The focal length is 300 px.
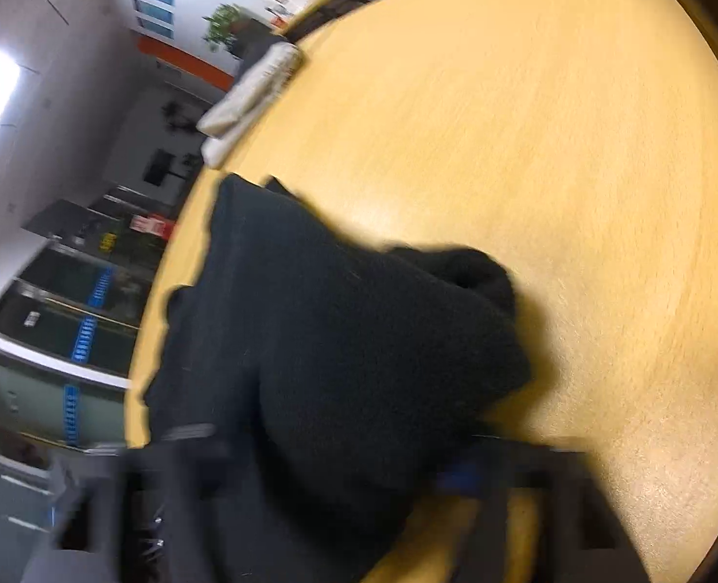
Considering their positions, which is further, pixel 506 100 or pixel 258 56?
pixel 258 56

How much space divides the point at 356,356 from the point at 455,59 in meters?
0.197

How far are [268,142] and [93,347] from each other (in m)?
2.901

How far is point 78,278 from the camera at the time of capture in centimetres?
248.4

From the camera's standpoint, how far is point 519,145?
0.108 meters

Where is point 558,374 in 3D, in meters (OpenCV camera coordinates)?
(0.065, 0.026, 0.079)

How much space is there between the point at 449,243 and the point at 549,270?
1.80 inches

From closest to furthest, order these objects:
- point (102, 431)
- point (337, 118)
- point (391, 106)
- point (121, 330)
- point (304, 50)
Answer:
point (391, 106) < point (337, 118) < point (304, 50) < point (102, 431) < point (121, 330)

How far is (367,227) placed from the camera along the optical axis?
16.4 centimetres

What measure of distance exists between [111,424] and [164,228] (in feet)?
11.104

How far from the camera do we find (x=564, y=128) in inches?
3.66

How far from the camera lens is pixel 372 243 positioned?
157 millimetres

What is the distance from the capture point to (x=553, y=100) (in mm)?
97

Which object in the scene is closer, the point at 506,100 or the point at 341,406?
the point at 341,406

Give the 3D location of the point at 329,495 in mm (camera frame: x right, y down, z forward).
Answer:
(-8, 59, 73)

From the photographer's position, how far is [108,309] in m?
2.474

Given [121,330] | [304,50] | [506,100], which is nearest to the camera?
[506,100]

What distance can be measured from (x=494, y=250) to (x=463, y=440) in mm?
71

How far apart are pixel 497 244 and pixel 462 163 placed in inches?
1.90

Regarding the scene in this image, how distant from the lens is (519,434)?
0.082m

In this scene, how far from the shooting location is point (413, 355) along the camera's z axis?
78 mm

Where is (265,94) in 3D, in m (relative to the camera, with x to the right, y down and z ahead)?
(-0.158, -0.352, 0.431)

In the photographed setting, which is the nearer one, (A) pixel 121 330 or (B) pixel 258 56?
(B) pixel 258 56
